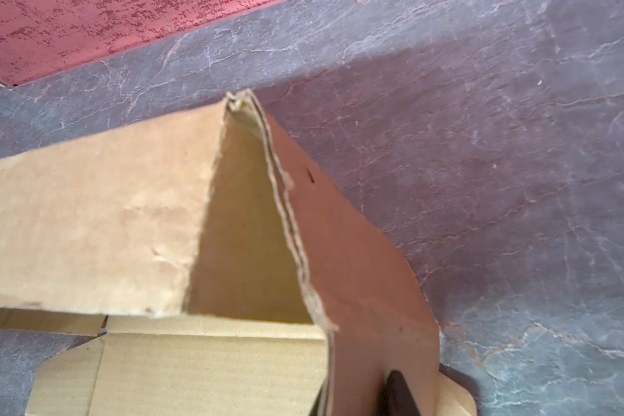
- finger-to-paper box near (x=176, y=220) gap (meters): 0.068
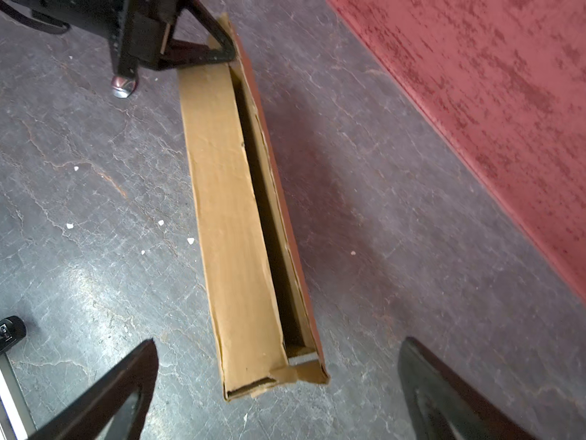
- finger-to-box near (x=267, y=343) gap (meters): 0.093
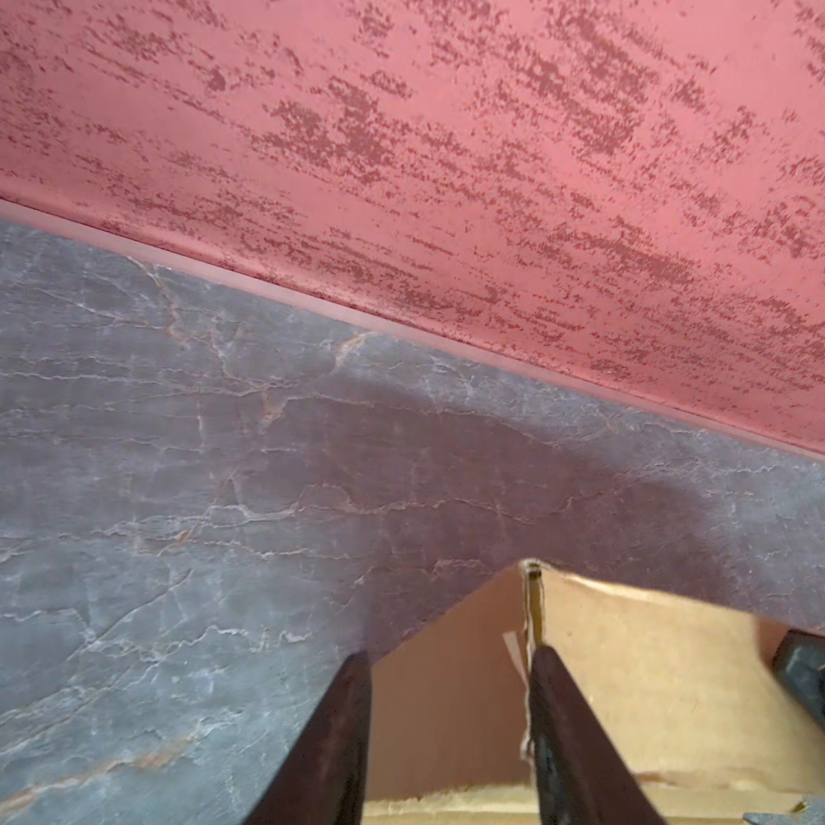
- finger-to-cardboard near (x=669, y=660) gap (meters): 0.085
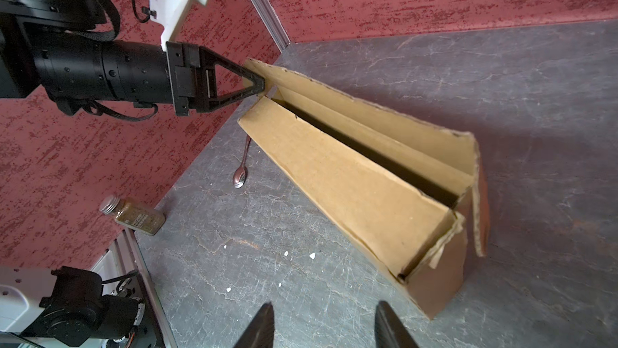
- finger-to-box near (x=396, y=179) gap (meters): 0.095
